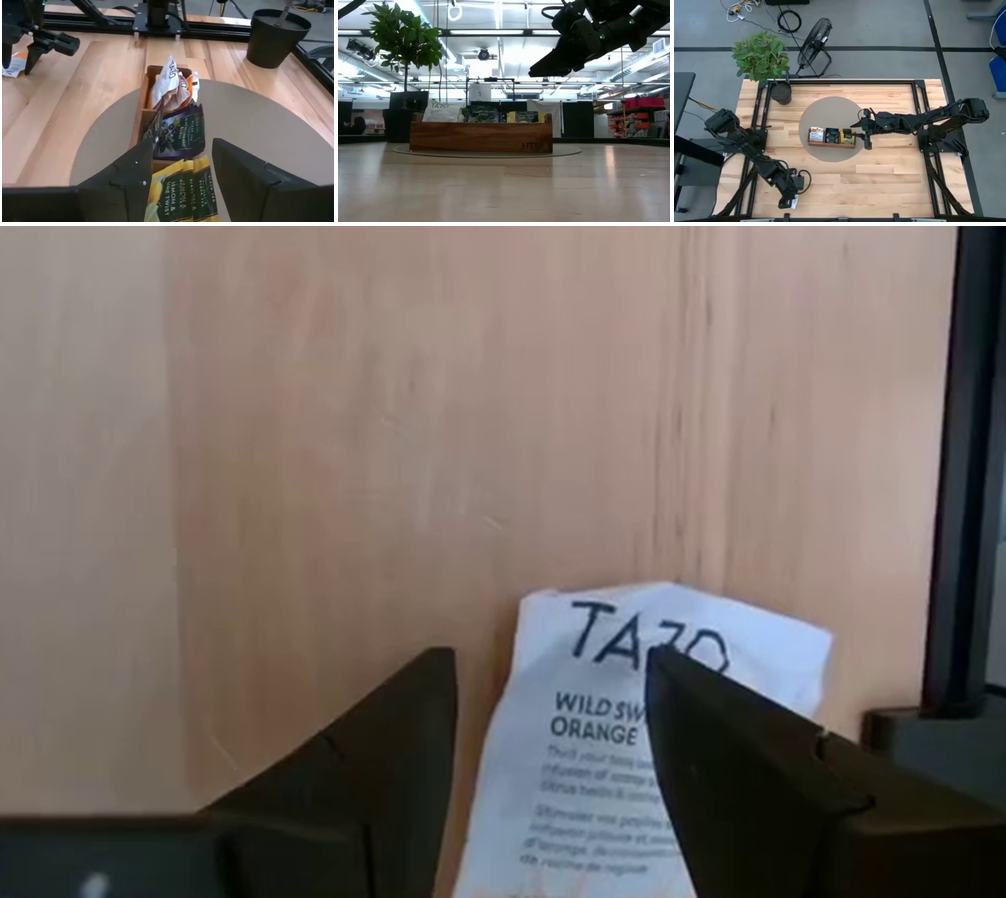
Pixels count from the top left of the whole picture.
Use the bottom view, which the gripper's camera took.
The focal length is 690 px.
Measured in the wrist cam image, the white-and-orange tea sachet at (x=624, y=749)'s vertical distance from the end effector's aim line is 1 centimetre down.
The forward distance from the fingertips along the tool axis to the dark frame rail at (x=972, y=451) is 4 centimetres.
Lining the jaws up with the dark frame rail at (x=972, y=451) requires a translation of 9 centimetres to the right and 3 centimetres up.
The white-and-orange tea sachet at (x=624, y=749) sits 11 centimetres from the camera.
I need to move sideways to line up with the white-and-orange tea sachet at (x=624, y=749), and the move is 1 centimetre to the right.
